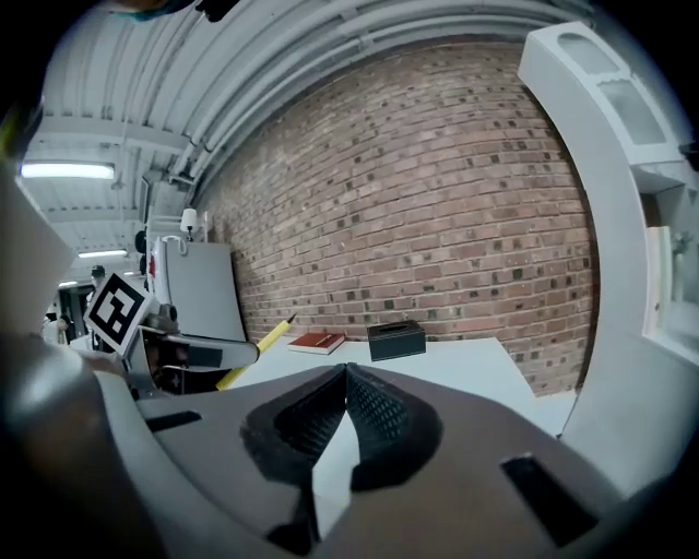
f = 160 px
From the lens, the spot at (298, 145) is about 836 mm away.
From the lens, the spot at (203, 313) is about 895 mm away.
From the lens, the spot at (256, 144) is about 1026 mm away.
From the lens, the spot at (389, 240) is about 674 mm away.
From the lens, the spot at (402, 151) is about 603 mm away.
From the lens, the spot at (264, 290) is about 1050 mm away.
